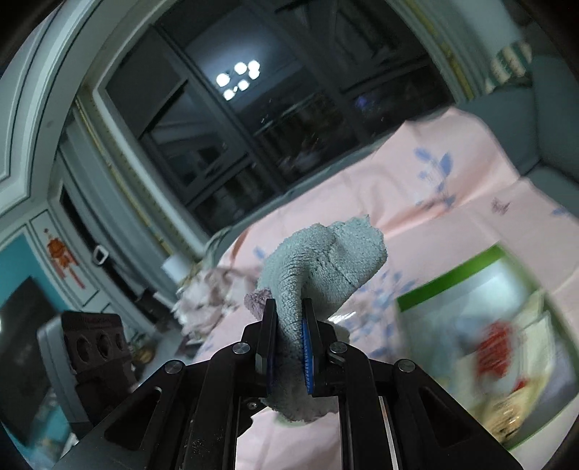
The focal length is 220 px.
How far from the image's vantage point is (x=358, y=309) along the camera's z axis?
39.3 cm

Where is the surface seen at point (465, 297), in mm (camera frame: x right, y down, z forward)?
(271, 77, 256)

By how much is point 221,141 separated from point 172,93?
1.641 feet

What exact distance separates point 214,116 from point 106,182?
2.953 feet

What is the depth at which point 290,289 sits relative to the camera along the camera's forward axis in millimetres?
113

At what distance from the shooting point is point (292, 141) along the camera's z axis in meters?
1.159

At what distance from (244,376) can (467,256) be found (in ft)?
1.400

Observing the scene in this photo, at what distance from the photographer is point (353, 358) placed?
7.0 centimetres

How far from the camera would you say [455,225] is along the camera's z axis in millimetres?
393

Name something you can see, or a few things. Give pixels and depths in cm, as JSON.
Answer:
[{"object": "cloth", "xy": [326, 260], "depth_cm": 12.7}]

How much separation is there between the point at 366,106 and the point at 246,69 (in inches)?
27.27

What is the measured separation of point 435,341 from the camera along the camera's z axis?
0.795 ft

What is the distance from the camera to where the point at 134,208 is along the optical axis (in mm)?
1218

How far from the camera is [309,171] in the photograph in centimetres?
123.6

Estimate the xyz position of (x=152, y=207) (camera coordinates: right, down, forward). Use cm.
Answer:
(-89.5, -26.0, 126.9)

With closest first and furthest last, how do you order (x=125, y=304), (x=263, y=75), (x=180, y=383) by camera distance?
(x=180, y=383)
(x=263, y=75)
(x=125, y=304)

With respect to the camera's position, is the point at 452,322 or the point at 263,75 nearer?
the point at 452,322

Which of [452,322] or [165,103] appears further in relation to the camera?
[165,103]
